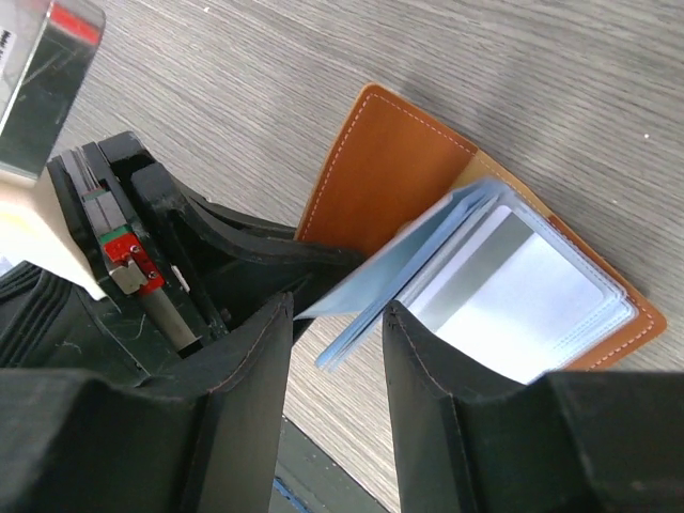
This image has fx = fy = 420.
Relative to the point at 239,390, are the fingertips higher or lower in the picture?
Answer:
Higher.
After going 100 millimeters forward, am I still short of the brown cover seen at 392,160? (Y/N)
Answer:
N.
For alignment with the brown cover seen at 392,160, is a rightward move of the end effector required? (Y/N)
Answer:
Y.
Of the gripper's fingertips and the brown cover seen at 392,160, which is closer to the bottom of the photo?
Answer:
The gripper's fingertips.
